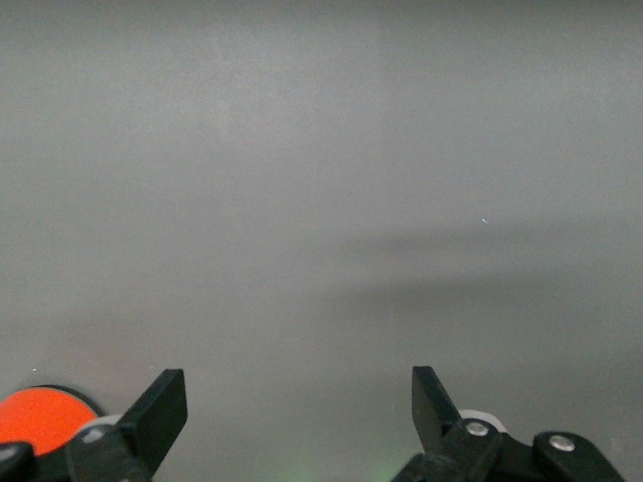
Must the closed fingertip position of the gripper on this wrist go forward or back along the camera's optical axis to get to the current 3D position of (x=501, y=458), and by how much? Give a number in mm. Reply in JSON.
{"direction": "back", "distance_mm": 65}

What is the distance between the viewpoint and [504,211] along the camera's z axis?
54.3 centimetres

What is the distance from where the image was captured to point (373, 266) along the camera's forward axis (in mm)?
564

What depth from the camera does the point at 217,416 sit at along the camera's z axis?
0.625 metres

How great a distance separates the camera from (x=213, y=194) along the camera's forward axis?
54.1 centimetres

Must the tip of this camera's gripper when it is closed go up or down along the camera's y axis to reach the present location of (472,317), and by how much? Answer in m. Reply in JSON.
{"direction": "down", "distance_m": 0.046}

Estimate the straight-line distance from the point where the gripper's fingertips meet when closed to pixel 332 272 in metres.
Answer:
0.404

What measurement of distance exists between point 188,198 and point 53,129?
0.654 ft

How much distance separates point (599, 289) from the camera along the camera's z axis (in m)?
0.570

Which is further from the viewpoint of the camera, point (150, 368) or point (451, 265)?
point (150, 368)

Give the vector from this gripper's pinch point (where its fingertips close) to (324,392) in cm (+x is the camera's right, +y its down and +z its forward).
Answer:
(0.9, 17.0, 44.9)

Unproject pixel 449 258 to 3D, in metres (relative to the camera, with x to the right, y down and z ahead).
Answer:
(0.180, 0.019, 0.560)

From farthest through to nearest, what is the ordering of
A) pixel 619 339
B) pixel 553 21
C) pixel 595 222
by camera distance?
pixel 619 339
pixel 595 222
pixel 553 21

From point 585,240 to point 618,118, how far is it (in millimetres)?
167

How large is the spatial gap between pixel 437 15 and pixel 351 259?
13.20 inches

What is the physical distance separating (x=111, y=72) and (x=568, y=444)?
0.598 m

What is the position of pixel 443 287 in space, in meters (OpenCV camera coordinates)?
(0.174, 0.062, 0.571)

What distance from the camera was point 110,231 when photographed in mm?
555

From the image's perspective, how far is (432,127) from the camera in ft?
1.697

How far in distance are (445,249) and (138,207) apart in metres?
0.440

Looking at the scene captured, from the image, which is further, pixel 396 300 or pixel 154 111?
pixel 396 300

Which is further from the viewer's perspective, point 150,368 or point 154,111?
point 150,368

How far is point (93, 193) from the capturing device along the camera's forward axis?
0.542 metres

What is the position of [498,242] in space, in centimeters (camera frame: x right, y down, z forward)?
(24.9, -0.4, 55.4)

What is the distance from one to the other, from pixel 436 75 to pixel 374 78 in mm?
81

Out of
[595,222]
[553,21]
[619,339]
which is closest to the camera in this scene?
[553,21]

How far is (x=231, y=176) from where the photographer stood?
0.535 meters
